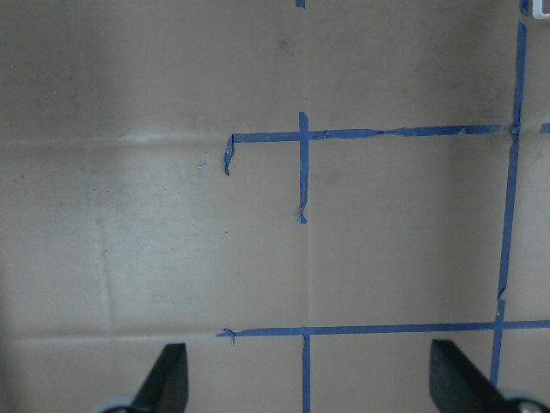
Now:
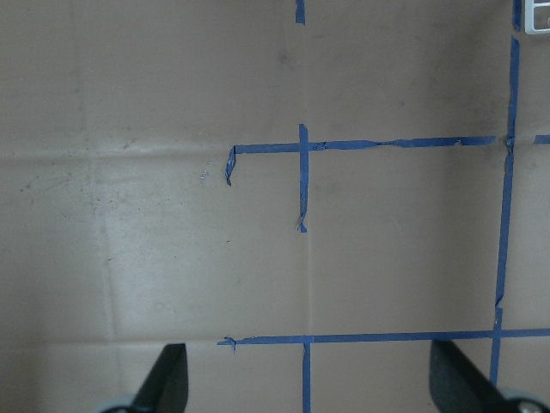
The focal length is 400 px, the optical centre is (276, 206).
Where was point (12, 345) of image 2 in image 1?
[8, 337]
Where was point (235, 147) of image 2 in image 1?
[234, 136]
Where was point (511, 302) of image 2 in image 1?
[514, 294]
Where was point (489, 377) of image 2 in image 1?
[490, 373]
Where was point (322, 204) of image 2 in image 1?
[323, 194]
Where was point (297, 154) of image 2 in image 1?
[297, 143]
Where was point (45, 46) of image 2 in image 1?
[36, 32]
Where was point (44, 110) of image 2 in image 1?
[36, 98]
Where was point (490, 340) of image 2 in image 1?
[491, 331]
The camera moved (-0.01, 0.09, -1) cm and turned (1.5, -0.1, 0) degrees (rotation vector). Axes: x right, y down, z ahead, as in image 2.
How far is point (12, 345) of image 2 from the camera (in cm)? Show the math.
Same point in image 1: (8, 337)
Lens distortion: small
With the camera's turn undone = (8, 337) rotated by (-1.5, 0.1, 0) degrees = (7, 349)
Parallax in x = 7 - 12 = -5 px, too small to triangulate
Depth by eye ≈ 51.2 cm
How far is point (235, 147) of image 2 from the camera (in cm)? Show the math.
Same point in image 1: (234, 136)
Lens distortion: small
With the camera's turn undone = (234, 136) rotated by (-1.5, 0.1, 0) degrees = (235, 147)
Parallax in x = 235 - 235 = 0 px, too small to triangulate
Depth by eye ≈ 46.5 cm
